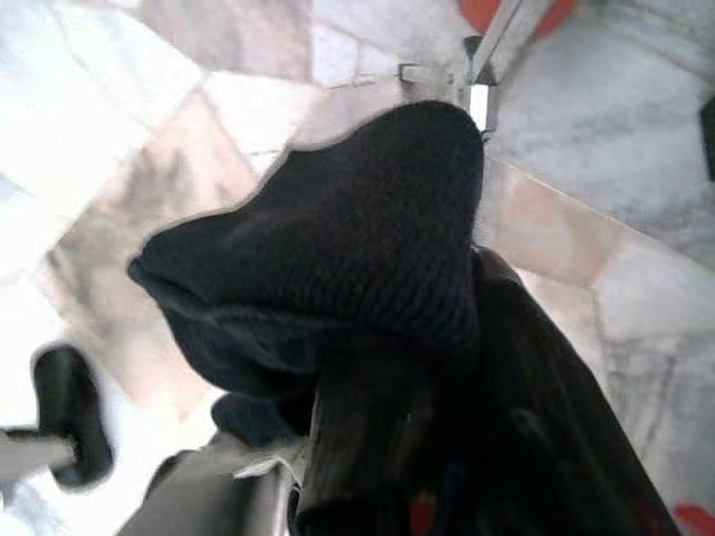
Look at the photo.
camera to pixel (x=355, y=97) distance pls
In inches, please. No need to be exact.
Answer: 28 in, roughly.
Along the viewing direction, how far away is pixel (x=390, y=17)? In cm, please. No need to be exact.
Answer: Maybe 72 cm.
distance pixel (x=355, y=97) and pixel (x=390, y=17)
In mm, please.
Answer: Around 149 mm.
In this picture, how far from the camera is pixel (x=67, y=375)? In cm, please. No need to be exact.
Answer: It's about 61 cm away.
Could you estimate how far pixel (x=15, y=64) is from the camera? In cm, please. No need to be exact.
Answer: Roughly 69 cm.
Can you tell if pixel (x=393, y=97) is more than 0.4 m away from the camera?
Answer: yes
